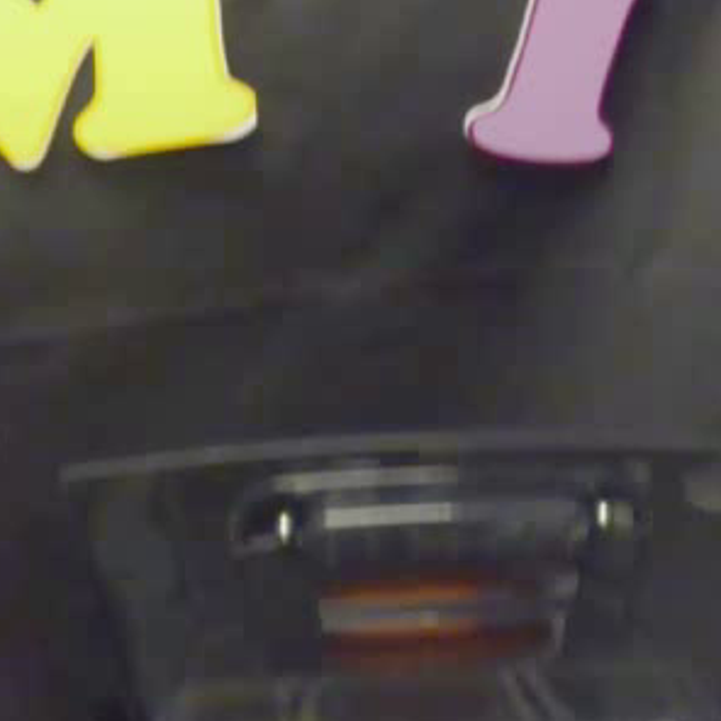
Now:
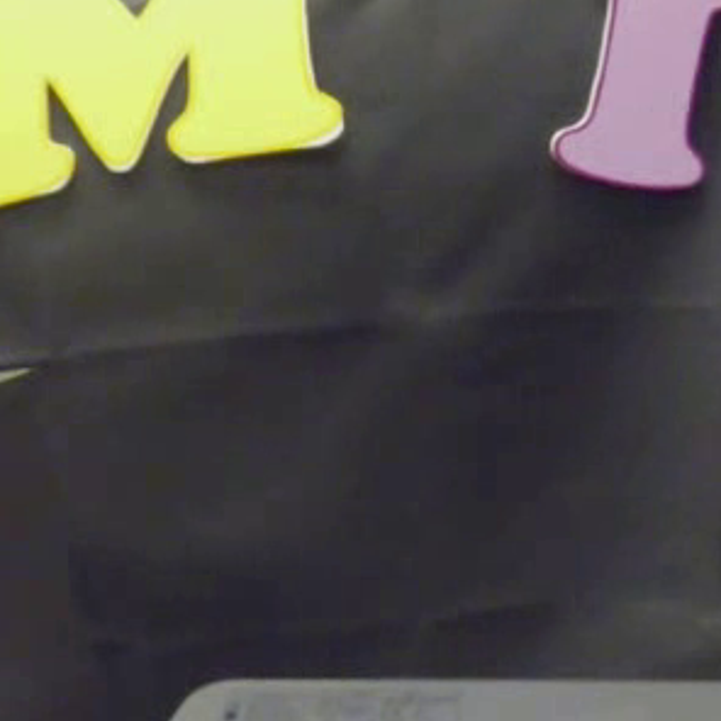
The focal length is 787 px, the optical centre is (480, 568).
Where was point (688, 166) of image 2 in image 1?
[598, 141]
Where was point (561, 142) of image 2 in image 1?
[475, 122]
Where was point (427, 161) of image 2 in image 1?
[340, 147]
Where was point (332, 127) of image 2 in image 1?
[246, 119]
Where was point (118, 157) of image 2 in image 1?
[22, 154]
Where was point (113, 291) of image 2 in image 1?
[23, 282]
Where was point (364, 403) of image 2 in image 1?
[275, 375]
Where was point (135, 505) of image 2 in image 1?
[60, 482]
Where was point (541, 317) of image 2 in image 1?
[445, 289]
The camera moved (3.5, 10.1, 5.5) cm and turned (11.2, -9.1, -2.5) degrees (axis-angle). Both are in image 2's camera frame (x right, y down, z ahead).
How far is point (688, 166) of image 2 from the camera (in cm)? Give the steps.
Match in image 1: (598, 141)
Lens distortion: too large to triangulate
Estimated depth ≈ 60.7 cm
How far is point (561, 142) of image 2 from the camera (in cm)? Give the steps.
Match in image 1: (475, 122)
Lens distortion: too large to triangulate
Estimated depth ≈ 58.8 cm
